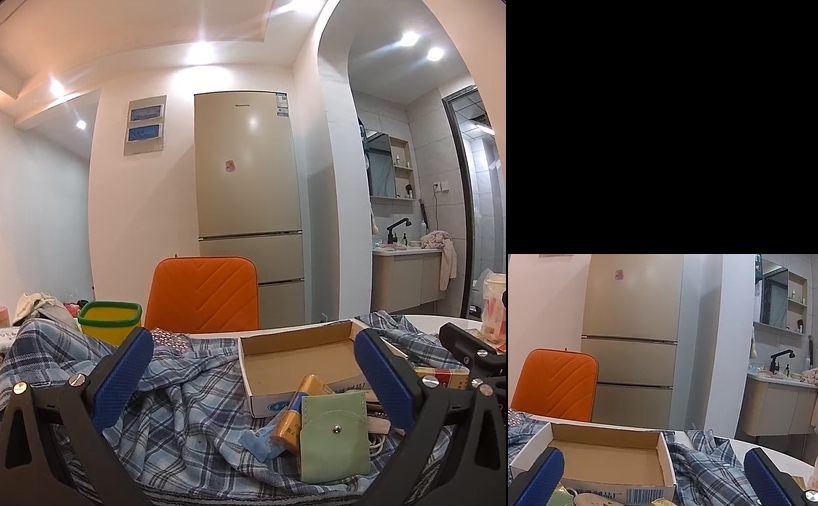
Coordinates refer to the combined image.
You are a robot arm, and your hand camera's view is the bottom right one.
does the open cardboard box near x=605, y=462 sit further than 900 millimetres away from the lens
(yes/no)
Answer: no
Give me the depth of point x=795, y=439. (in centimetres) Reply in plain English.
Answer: The z-distance from the camera to point x=795, y=439 is 191.2 centimetres.
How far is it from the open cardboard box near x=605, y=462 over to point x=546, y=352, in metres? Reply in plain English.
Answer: The open cardboard box near x=605, y=462 and point x=546, y=352 are 0.485 metres apart.
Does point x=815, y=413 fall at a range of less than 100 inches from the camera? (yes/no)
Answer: yes
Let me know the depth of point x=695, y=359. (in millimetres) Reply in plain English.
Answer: The distance between the lens and point x=695, y=359 is 1682 millimetres.
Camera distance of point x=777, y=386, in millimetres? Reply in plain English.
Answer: Seen from the camera, point x=777, y=386 lies at a depth of 1364 millimetres.
